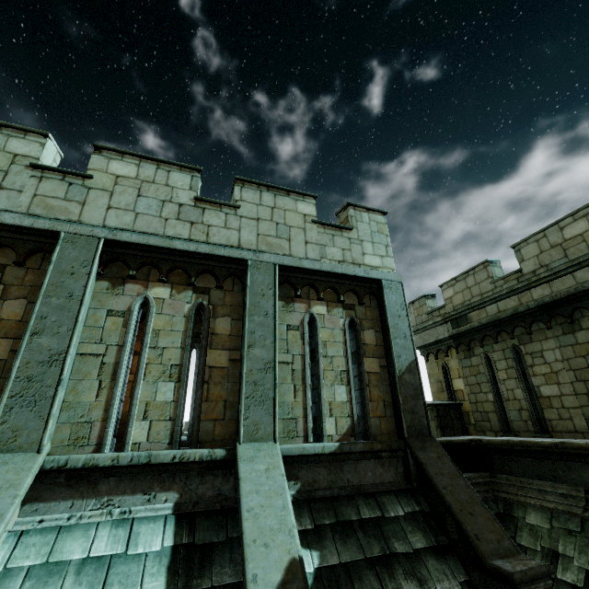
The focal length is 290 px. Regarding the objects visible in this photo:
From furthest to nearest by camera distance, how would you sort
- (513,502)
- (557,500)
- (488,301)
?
(488,301) > (513,502) > (557,500)

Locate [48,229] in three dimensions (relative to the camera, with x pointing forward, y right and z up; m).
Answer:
(4.96, -4.15, 1.09)

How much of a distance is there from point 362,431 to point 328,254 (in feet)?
12.5

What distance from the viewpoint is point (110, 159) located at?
19.4 feet

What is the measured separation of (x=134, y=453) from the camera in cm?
425

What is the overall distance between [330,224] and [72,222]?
523 centimetres

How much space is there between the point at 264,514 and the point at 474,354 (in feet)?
30.6

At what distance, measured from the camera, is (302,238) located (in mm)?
6734

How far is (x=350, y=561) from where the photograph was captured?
410 centimetres

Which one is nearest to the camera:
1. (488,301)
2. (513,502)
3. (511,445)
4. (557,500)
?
(557,500)

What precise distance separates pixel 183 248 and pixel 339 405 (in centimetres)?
426

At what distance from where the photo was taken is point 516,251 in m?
9.06

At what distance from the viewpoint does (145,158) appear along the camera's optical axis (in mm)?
6176

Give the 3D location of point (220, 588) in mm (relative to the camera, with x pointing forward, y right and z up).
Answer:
(3537, -890, -3532)

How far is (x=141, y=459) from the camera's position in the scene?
4.23 m

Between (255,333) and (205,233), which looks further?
(205,233)

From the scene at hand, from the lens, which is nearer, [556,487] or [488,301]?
[556,487]

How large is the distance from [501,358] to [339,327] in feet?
21.3

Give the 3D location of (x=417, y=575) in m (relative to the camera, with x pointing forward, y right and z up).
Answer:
(4.14, 1.73, -3.95)

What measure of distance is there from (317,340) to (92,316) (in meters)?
4.06

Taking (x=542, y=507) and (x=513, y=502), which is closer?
(x=542, y=507)

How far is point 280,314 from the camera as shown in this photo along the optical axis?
6051 mm

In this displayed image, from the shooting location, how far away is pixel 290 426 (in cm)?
526
